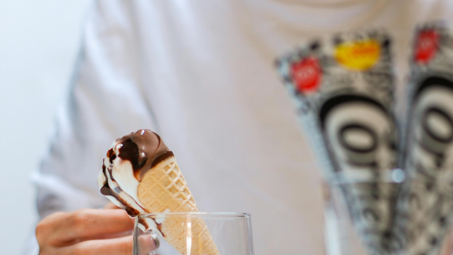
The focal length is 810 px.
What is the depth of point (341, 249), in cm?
45.4
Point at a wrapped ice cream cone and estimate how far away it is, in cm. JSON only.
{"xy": [446, 146], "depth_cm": 42.5}
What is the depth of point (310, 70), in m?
0.430
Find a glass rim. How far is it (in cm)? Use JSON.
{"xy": [199, 214], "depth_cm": 54.2}
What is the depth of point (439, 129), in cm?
42.2
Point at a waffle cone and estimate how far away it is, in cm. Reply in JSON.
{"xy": [175, 199], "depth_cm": 58.8}
